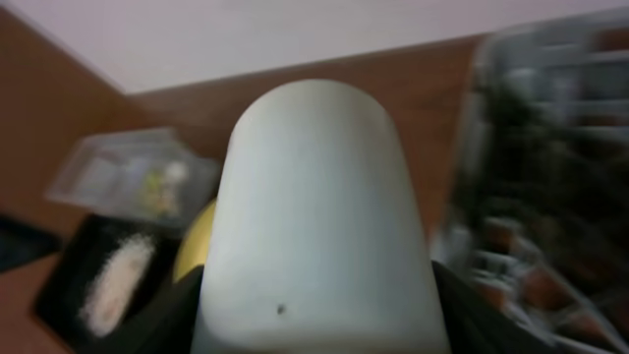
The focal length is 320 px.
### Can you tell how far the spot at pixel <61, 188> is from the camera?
643 millimetres

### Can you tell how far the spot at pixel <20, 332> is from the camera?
613 millimetres

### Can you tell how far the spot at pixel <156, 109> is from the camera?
838 millimetres

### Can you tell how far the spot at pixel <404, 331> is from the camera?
65 millimetres

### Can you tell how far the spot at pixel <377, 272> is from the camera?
69 millimetres

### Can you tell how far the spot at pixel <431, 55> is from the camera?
429 millimetres

